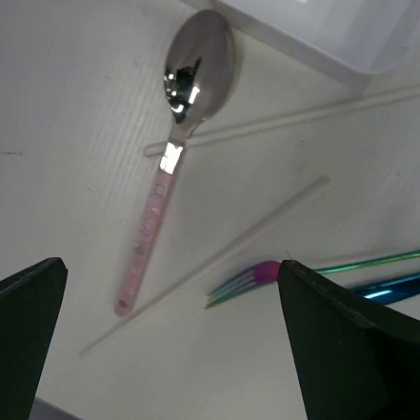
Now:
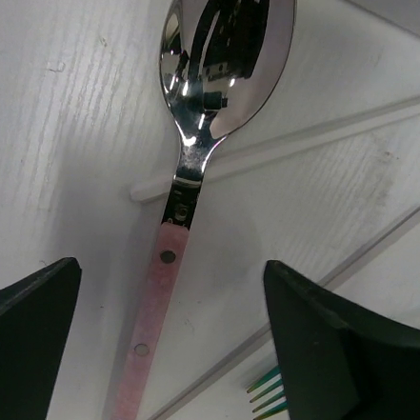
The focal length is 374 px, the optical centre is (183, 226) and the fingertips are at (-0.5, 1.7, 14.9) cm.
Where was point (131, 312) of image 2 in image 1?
[137, 225]
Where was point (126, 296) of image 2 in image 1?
[135, 215]
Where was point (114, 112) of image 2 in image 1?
[139, 103]
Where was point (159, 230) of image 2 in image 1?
[156, 174]
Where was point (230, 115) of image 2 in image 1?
[200, 108]
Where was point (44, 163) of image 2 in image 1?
[97, 129]
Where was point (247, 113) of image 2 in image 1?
[211, 108]
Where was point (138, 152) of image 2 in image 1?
[150, 127]
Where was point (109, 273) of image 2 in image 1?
[126, 199]
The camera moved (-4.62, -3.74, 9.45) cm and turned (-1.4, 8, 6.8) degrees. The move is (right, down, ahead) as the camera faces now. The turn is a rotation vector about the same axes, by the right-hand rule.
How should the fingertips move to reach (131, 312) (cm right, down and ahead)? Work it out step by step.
Match in image 1: (137, 225)
Lens distortion: small
With the camera's turn undone = (137, 225) rotated by (1.4, -8, -6.8) degrees = (82, 224)
Parallax in y = 224 - 312 = -88 px
Pixels from centre = 224 - 226 = -2 px
Depth = (focal length × move down - pixels from centre × move ahead) / parallax = (374 × (-3.74) - (-2) × 9.45) / (-88) = (-1398.76 - (-18.9)) / (-88) = -1379.86 / (-88) = 15.7 cm
Right of the camera = (x - centre x) × depth / focal length = (131 - 183) × 15.7 / 374 = -2.2 cm
Down from the camera = (y - centre y) × depth / focal length = (312 - 226) × 15.7 / 374 = 3.6 cm
From the fingertips = (right, down, depth) - fingertips = (-2.2, 3.6, 15.7) - (-0.5, 1.7, 14.9) = (-1.7, 1.9, 0.8) cm
Between the fingers? no
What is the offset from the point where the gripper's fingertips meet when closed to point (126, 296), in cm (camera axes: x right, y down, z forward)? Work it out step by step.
Match in image 1: (135, 215)
Lens distortion: small
With the camera's turn undone = (135, 215) rotated by (1.4, -8, -6.8) degrees = (79, 215)
Parallax in y = 215 - 296 = -81 px
Pixels from centre = 215 - 226 = -11 px
Depth = (focal length × move down - pixels from centre × move ahead) / parallax = (374 × (-3.74) - (-11) × 9.45) / (-81) = (-1398.76 - (-103.95)) / (-81) = -1294.81 / (-81) = 16.0 cm
Right of the camera = (x - centre x) × depth / focal length = (126 - 183) × 16.0 / 374 = -2.4 cm
Down from the camera = (y - centre y) × depth / focal length = (296 - 226) × 16.0 / 374 = 3.0 cm
From the fingertips = (right, down, depth) - fingertips = (-2.4, 3.0, 16.0) - (-0.5, 1.7, 14.9) = (-1.9, 1.3, 1.1) cm
Between the fingers? maybe
